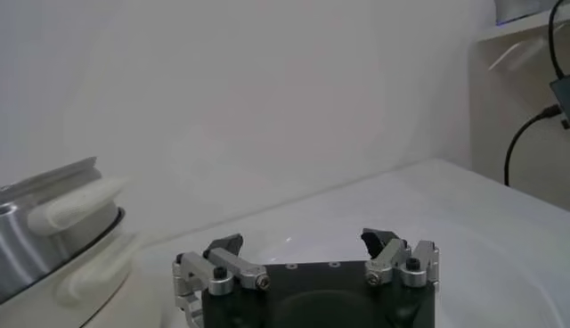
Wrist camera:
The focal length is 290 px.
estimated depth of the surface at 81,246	10.5 in
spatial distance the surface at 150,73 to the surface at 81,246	14.6 in
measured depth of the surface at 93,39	20.1 in
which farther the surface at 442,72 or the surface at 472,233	the surface at 442,72
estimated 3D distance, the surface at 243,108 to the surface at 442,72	15.3 in
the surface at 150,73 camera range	21.1 in
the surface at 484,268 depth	11.4 in
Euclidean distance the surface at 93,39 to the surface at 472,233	26.1 in
